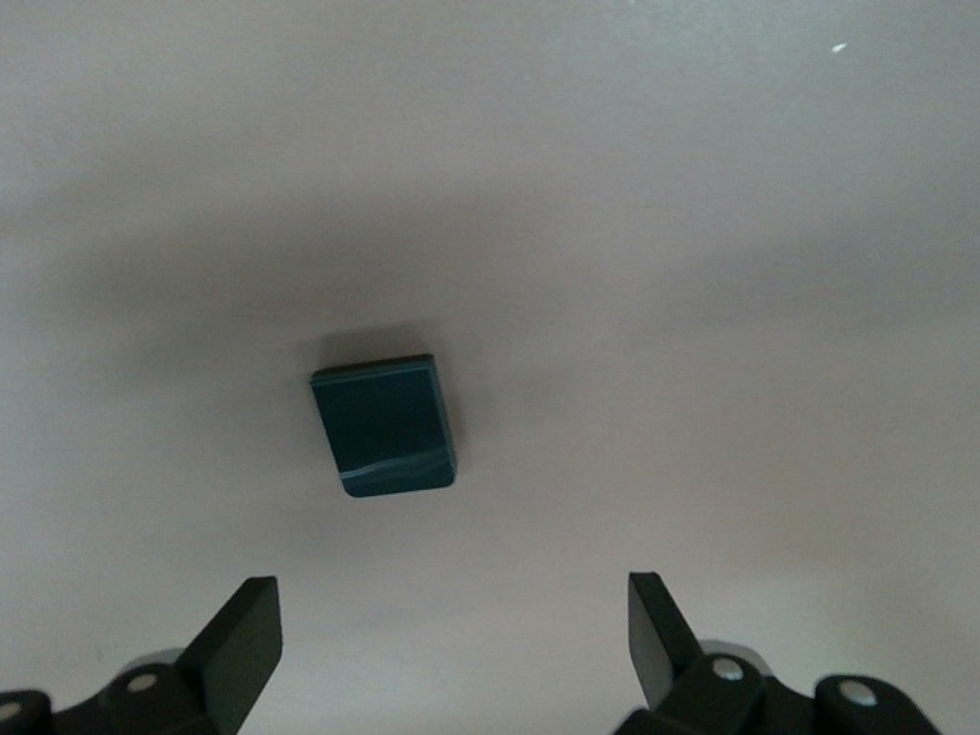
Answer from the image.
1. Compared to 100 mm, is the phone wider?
no
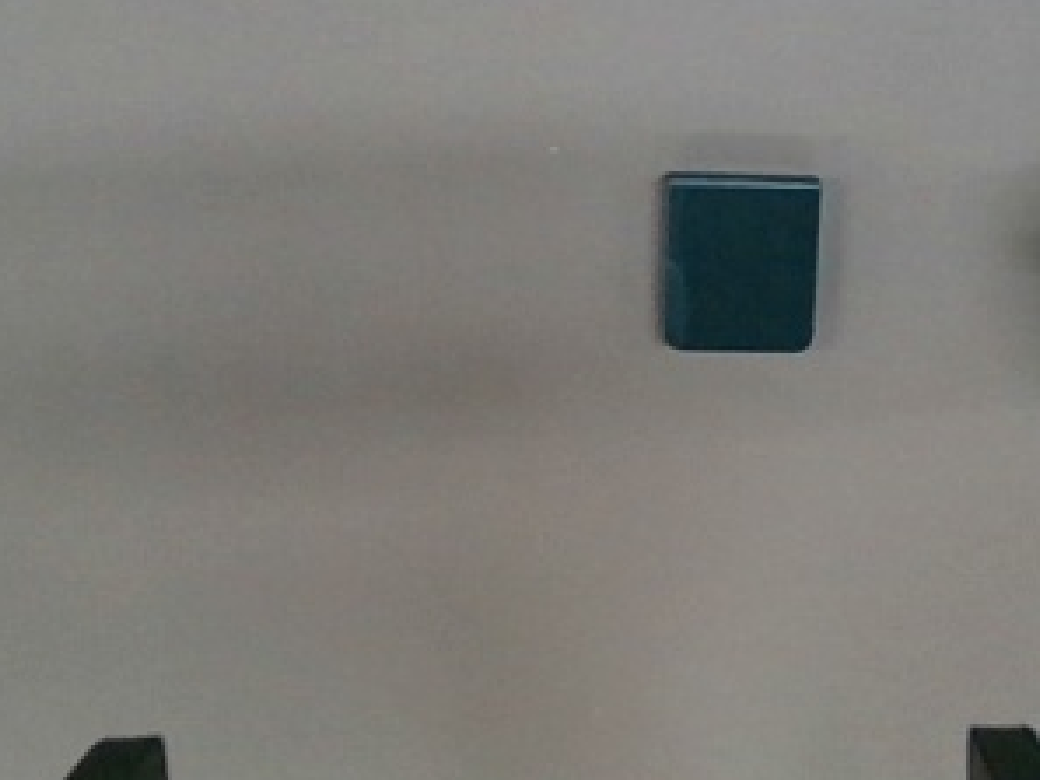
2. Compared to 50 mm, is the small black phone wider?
yes
